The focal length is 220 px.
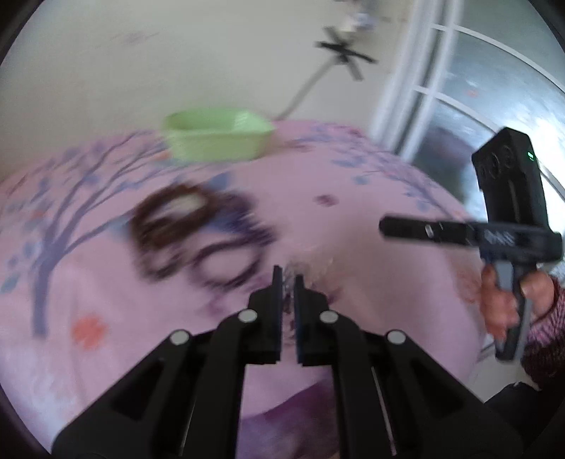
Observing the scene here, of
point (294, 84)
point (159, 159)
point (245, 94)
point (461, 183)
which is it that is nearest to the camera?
point (159, 159)

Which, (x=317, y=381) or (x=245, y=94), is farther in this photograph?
(x=245, y=94)

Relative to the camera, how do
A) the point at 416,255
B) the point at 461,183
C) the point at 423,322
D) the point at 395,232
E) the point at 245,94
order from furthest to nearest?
the point at 461,183 > the point at 245,94 > the point at 416,255 > the point at 423,322 > the point at 395,232

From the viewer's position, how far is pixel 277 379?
120 mm

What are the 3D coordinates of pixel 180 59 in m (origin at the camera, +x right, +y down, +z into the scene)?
(-0.197, -0.322, 0.288)

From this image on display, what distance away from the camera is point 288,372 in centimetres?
12.5

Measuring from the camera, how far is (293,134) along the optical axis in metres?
0.488

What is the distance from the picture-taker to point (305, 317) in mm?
81

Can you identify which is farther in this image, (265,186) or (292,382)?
(265,186)

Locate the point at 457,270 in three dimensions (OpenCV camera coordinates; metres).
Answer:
(0.257, 0.062, 0.241)

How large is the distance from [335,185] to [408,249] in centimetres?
14.8

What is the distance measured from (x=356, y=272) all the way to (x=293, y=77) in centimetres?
47.0

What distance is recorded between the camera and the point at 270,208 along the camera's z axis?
0.818 ft

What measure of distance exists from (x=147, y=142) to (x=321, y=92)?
44.5 centimetres

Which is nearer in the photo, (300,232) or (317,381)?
(317,381)

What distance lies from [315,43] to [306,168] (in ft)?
1.169

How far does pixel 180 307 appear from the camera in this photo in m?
0.142

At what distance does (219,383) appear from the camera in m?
0.047

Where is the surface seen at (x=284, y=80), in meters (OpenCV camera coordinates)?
(0.005, -0.351, 0.431)

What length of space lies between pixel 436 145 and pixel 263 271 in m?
0.685

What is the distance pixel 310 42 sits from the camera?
0.377 metres

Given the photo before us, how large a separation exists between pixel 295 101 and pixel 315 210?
373 mm

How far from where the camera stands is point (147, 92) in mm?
301
